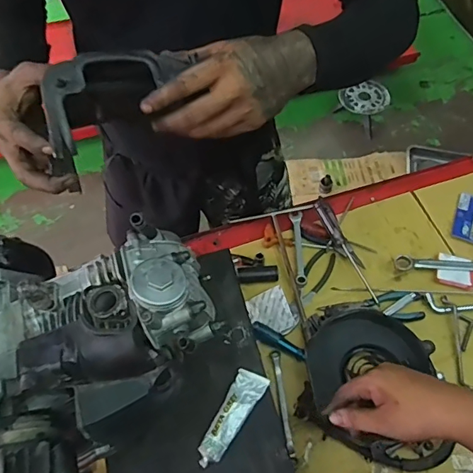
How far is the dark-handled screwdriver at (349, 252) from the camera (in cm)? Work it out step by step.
Edge pixels: (318, 199), (376, 305)
Physical size across the line of sight ≈ 23.6 cm
Size in pixels = √((376 - 318)² + (305 - 199)²) = 121 px
Focal length ≈ 460 px
Distance = focal length × physical size / size in pixels = 460 × 23.6 / 121 = 89.7 cm
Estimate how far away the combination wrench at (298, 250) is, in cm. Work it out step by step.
Edge pixels: (295, 211), (300, 288)
Physical size across the line of sight ≈ 15.4 cm
Size in pixels = √((300 - 295)² + (288 - 211)²) = 77 px
Distance = focal length × physical size / size in pixels = 460 × 15.4 / 77 = 92.0 cm
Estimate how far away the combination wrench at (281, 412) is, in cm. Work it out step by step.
Edge pixels: (274, 350), (291, 458)
Physical size across the line of sight ≈ 18.5 cm
Size in pixels = √((291 - 274)² + (458 - 350)²) = 109 px
Distance = focal length × physical size / size in pixels = 460 × 18.5 / 109 = 78.1 cm
